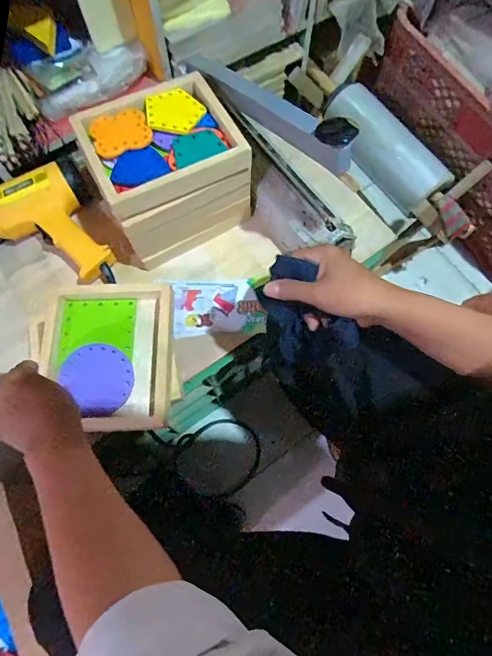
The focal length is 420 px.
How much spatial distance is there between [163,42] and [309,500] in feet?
2.783

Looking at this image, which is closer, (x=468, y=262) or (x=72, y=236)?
(x=72, y=236)

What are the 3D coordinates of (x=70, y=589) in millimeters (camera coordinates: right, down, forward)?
(-121, 181, 297)

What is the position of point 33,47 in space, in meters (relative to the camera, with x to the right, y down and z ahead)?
(-0.307, -0.406, 0.612)

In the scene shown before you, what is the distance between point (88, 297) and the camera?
0.567 meters

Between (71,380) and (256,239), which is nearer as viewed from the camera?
(71,380)

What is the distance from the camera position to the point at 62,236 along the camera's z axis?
0.606 meters

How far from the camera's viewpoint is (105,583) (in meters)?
0.303

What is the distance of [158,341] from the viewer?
0.544m

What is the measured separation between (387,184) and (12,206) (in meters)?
0.653

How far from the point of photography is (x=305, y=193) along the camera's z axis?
58.9cm

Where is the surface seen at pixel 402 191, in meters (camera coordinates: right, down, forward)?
(0.304, -0.264, 0.800)

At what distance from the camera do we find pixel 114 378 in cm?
52.7

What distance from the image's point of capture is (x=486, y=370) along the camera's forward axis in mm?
372

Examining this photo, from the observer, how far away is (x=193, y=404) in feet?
2.824

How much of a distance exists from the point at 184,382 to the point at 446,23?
88.3cm

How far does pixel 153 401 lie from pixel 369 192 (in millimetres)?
753

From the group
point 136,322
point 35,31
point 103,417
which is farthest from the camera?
point 35,31

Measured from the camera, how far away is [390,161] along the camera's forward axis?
80.5 cm

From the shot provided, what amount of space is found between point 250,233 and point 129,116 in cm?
23.1

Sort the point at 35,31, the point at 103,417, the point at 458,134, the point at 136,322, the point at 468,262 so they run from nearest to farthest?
the point at 103,417, the point at 136,322, the point at 35,31, the point at 458,134, the point at 468,262

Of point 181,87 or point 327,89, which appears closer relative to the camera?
point 181,87

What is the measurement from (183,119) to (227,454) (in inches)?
24.43
